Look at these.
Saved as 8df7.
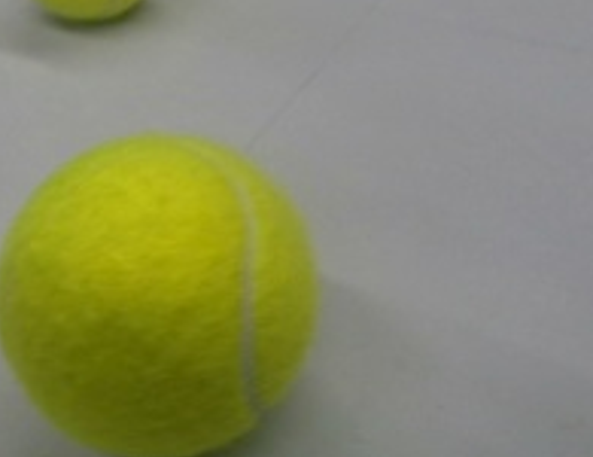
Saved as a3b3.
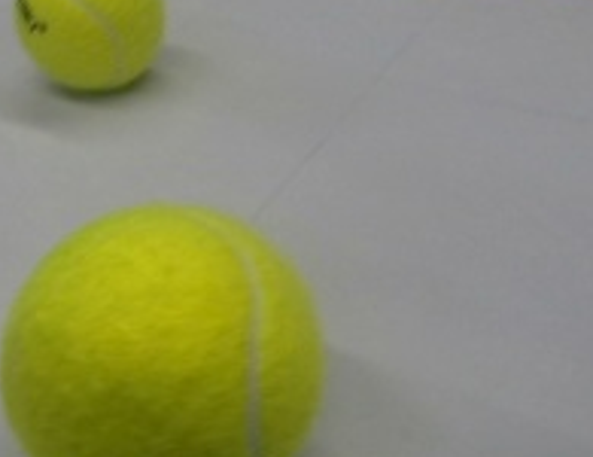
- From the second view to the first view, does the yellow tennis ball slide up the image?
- yes
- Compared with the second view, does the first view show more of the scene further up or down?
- down
